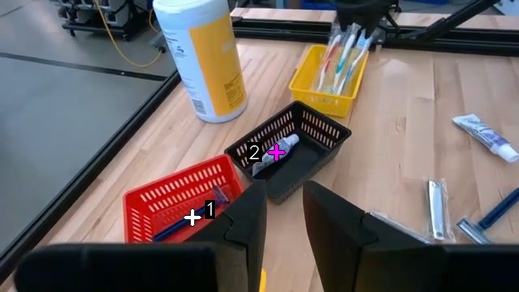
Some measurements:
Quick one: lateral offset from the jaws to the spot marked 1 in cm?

Left 10.8cm.

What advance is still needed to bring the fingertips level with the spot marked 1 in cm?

Approximately 21.6cm.

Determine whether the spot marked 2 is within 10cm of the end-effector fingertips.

No.

